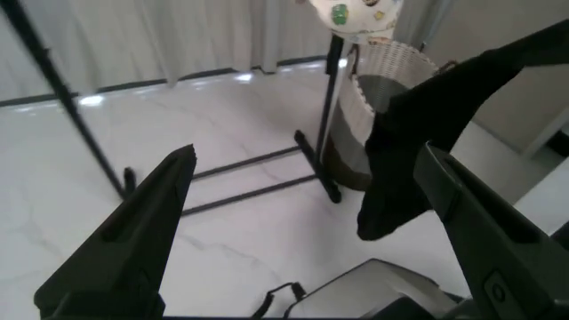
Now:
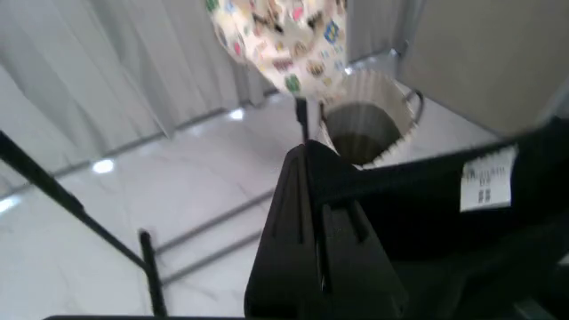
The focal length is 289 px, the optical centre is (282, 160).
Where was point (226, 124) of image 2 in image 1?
[232, 85]
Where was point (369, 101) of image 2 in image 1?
[392, 78]
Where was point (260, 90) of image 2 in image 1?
[275, 59]
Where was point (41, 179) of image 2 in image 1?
[40, 48]
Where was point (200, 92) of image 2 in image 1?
[212, 45]
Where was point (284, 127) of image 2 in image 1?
[294, 99]
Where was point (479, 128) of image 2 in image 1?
[485, 133]
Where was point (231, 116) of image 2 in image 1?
[239, 78]
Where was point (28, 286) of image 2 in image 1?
out of view
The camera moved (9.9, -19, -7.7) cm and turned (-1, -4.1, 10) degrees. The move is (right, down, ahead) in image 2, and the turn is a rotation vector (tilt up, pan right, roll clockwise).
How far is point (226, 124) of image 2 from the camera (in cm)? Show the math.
Same point in image 1: (232, 85)
Lens distortion: small
With the camera's turn undone = (232, 85) rotated by (1, 4.1, -10) degrees = (240, 88)
Disparity in y = 88 − 124 = -36 px
Pixels from centre = 88 − 160 = -72 px
Depth = (focal length × move down − pixels from centre × move ahead) / disparity = (289 × (-19) − (-72) × (-7.7)) / (-36) = (-5491 − 554.4) / (-36) = -6045.4 / (-36) = 167.9 cm
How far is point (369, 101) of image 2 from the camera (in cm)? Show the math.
Same point in image 1: (392, 78)
Lens distortion: small
With the camera's turn undone = (392, 78) rotated by (1, 4.1, -10) degrees = (400, 50)
Disparity in y = 50 − 101 = -51 px
Pixels from centre = 50 − 160 = -110 px
Depth = (focal length × move down − pixels from centre × move ahead) / disparity = (289 × (-19) − (-110) × (-7.7)) / (-51) = (-5491 − 847) / (-51) = -6338 / (-51) = 124.3 cm
